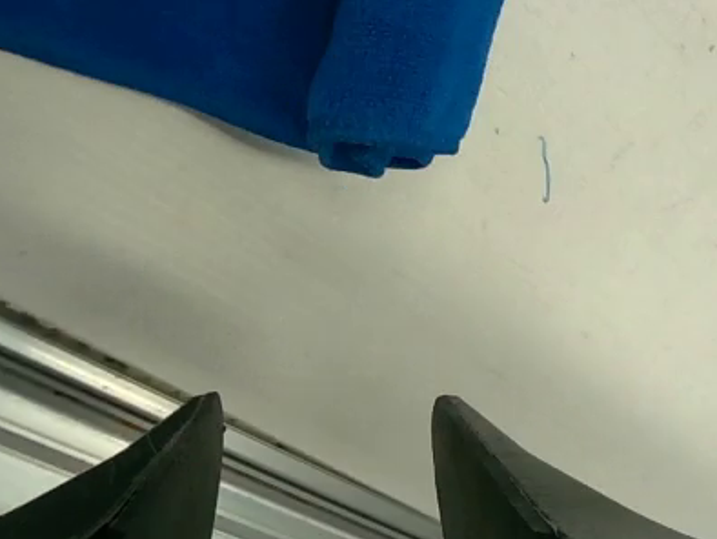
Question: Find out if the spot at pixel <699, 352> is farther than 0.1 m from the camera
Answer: Yes

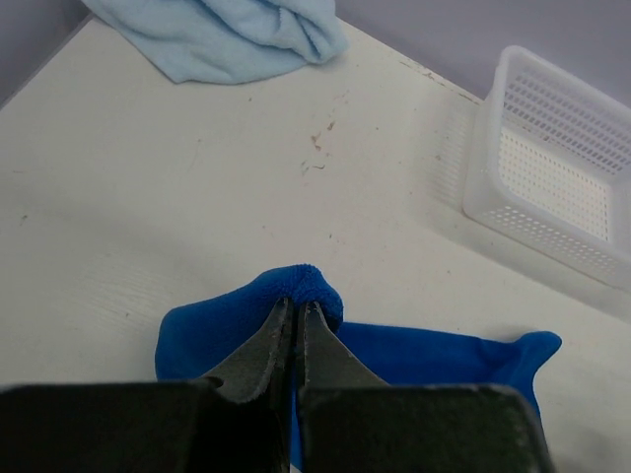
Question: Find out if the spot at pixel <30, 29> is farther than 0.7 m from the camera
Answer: No

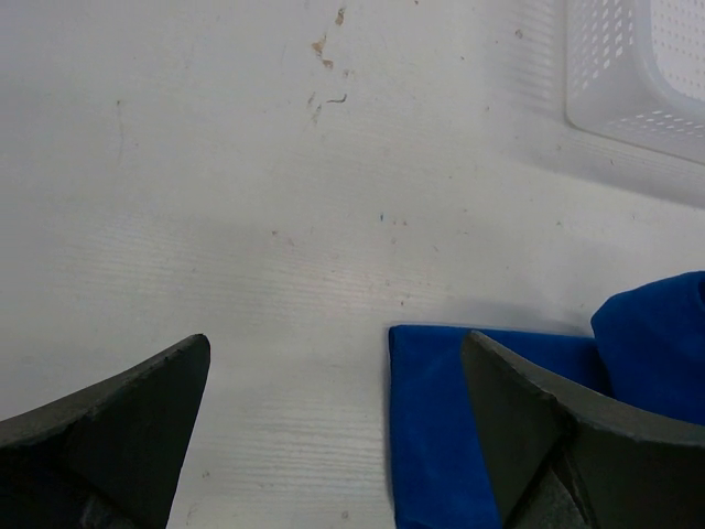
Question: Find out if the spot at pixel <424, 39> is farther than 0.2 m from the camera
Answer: Yes

